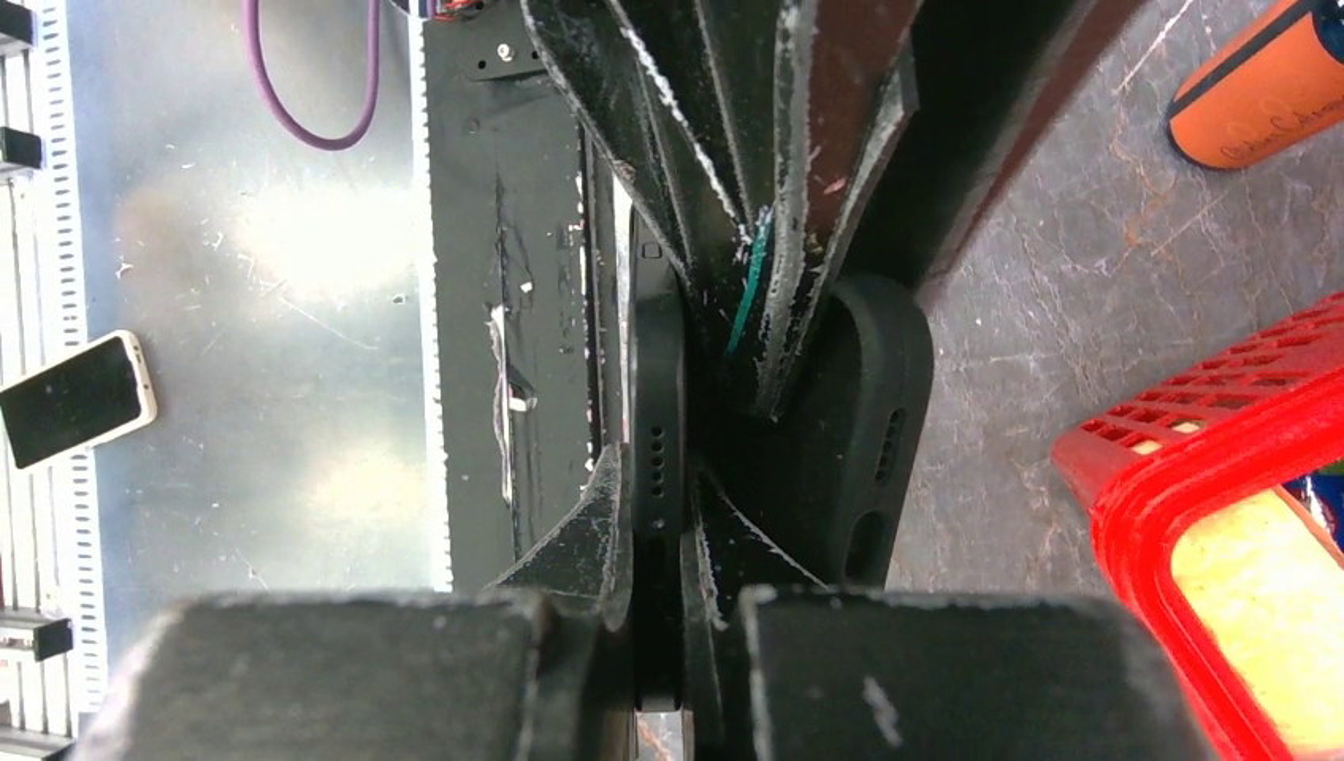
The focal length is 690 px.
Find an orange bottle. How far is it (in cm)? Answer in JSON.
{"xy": [1257, 102], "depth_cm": 28.4}
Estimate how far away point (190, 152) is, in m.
0.544
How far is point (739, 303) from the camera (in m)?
0.103
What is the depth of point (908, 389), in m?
0.093
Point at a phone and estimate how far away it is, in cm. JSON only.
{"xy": [81, 403], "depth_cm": 57.1}
